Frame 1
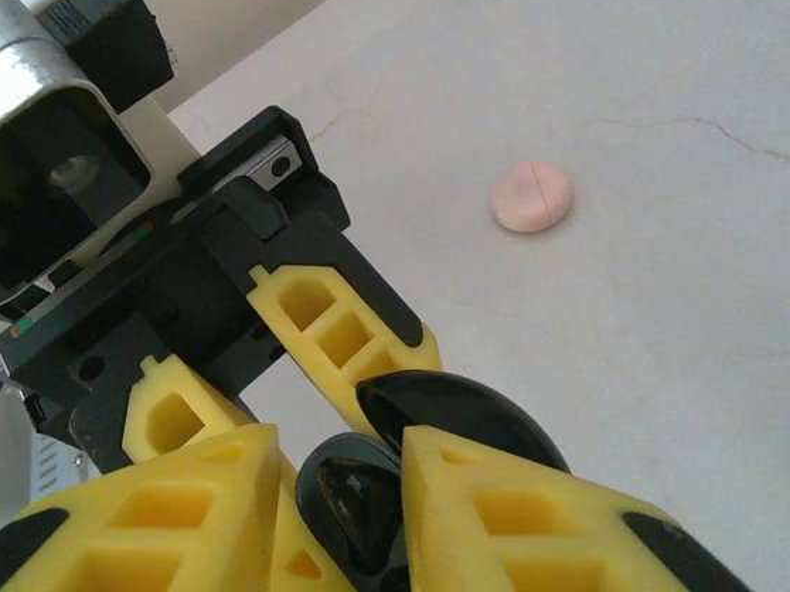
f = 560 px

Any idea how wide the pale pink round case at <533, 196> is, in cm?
Roughly 5.0 centimeters.
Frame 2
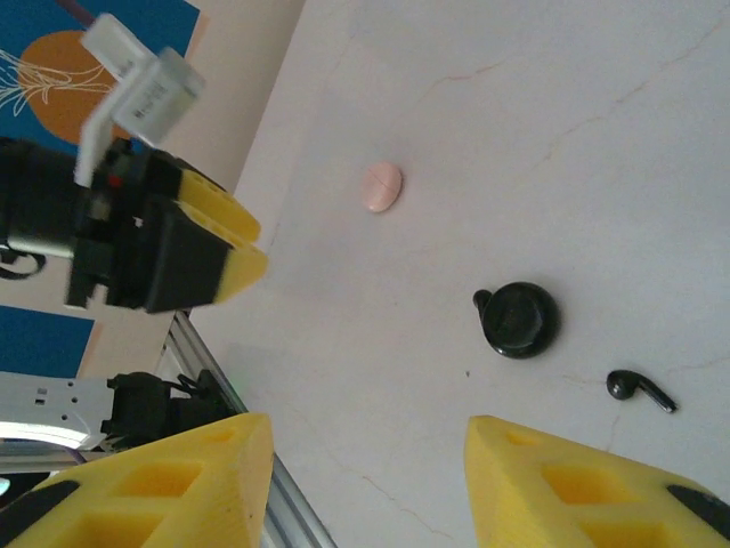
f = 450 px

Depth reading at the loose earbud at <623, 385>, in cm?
The depth is 23.1 centimeters.
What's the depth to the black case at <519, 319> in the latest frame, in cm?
Estimated at 27.5 centimeters.
